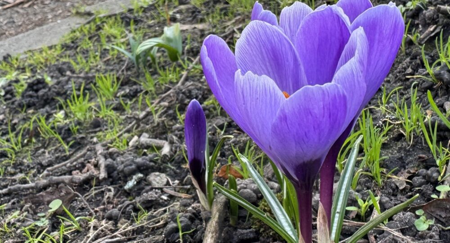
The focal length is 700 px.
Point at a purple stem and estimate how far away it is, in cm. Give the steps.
Location: (330, 170)
Endpoints: (328, 225), (357, 115)
Size in pixels = sqrt((357 - 328)^2 + (225 - 115)^2) = 114 px
True size ≈ 4.8 cm
Depth = focal length * true size / size in pixels = 700 * 4.8 / 114 = 29.5 cm
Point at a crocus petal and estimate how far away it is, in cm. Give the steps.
Location: (308, 128)
Endpoints: (286, 174), (330, 83)
Size in pixels = sqrt((330 - 286)^2 + (174 - 83)^2) = 101 px
True size ≈ 3.7 cm
Depth = focal length * true size / size in pixels = 700 * 3.7 / 101 = 25.6 cm
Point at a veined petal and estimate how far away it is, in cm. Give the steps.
Location: (353, 72)
Endpoints: (342, 131), (357, 28)
Size in pixels = sqrt((357 - 342)^2 + (131 - 28)^2) = 104 px
True size ≈ 3.8 cm
Depth = focal length * true size / size in pixels = 700 * 3.8 / 104 = 25.6 cm
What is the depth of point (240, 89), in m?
0.259
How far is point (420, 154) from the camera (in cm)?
40.9
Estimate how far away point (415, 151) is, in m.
0.413
